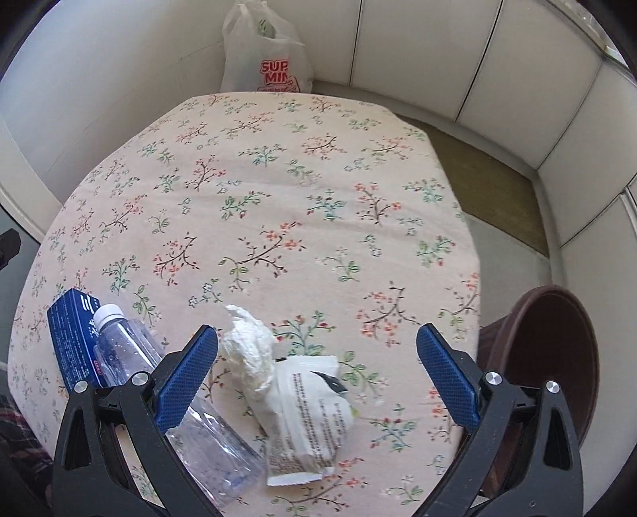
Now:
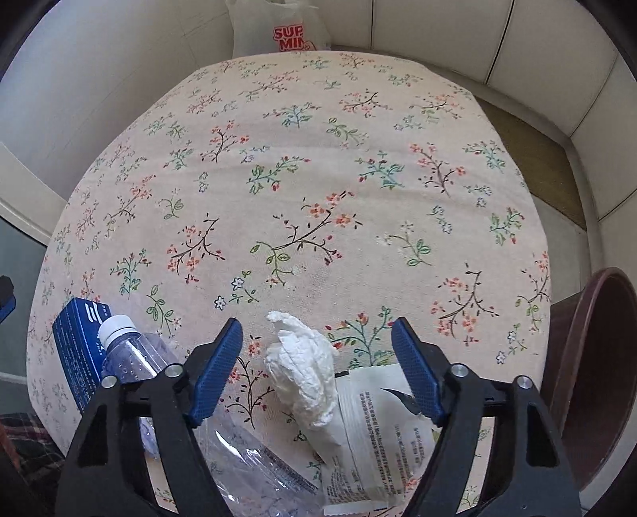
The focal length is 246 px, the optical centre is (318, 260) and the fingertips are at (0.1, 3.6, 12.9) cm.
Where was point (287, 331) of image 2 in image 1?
[239, 318]
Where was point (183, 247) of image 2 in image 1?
[166, 257]
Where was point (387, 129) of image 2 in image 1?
[338, 170]
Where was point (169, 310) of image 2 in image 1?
[152, 305]
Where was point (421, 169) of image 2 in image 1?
[360, 205]
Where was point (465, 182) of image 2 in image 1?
[398, 215]
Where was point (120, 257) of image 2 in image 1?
[113, 260]
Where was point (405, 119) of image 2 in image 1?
[355, 161]
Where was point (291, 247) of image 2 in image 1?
[250, 263]
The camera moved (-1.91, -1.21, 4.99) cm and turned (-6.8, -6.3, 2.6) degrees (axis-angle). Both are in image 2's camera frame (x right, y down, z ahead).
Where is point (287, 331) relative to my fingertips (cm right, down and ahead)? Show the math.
Same point in image 1: (239, 318)
Lens distortion: small
Corrected for the turn = (239, 318) rotated by (6.8, 6.3, -2.6) degrees = (271, 289)
Disparity in y = 289 − 331 = -42 px
Pixels from centre = 289 − 260 = 29 px
Depth = (focal length × move down − pixels from centre × move ahead) / disparity = (246 × (-1.21) − 29 × 4.99) / (-42) = (-297.66 − 144.71) / (-42) = -442.37 / (-42) = 10.5 cm
Right of the camera ≈ -1.4 cm
Down from the camera ≈ 3.2 cm
From the fingertips = (right, down, depth) − fingertips = (-1.4, 3.2, 10.5) − (0.1, 3.6, 12.9) = (-1.5, -0.4, -2.4) cm
Would the fingertips close on that exact spot? maybe
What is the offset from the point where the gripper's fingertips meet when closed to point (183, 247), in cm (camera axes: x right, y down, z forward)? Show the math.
Same point in image 1: (166, 257)
Lens distortion: too large to triangulate
Estimated depth ≈ 17.5 cm
Right of the camera ≈ -10.8 cm
Down from the camera ≈ -1.0 cm
From the fingertips = (right, down, depth) − fingertips = (-10.8, -1.0, 17.5) − (0.1, 3.6, 12.9) = (-10.9, -4.6, 4.6) cm
Would the fingertips close on that exact spot? no
